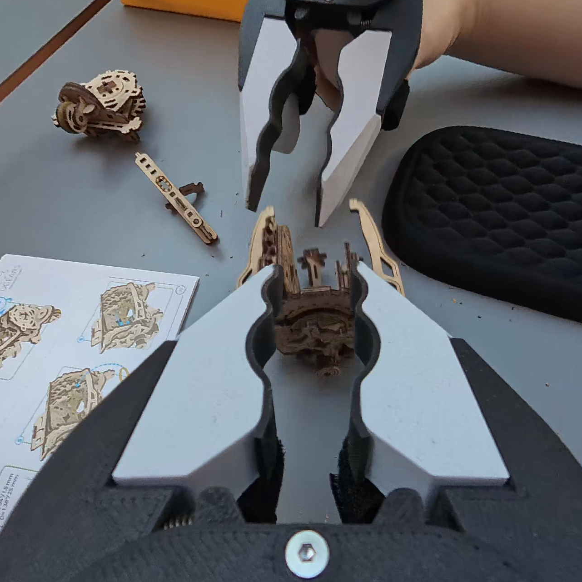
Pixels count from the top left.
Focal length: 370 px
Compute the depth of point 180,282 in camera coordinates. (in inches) The camera is 9.4 inches from point 180,282.
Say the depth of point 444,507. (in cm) 5.8 centimetres, roughly.
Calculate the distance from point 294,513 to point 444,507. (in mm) It comes to 132 millimetres.
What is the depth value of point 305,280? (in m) Approximately 0.222 metres.
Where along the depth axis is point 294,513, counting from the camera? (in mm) Around 169 millimetres.
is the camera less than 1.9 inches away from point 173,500 No
